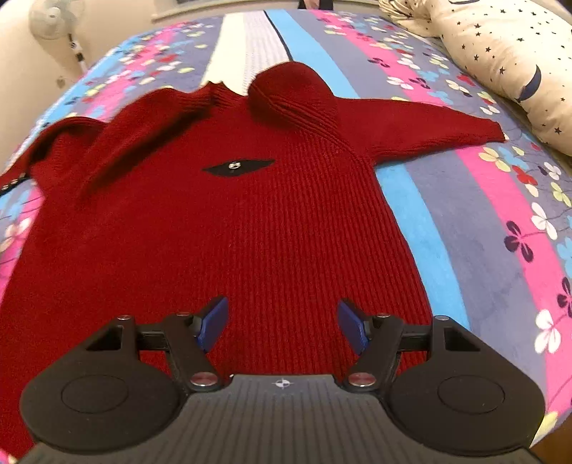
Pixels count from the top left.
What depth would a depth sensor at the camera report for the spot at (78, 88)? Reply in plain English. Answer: About 23.4 inches from the camera.
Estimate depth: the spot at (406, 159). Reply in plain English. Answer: Around 13.0 inches.
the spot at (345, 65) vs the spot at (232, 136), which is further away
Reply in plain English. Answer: The more distant is the spot at (345, 65).
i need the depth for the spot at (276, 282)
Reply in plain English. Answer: Looks like 8.8 inches.
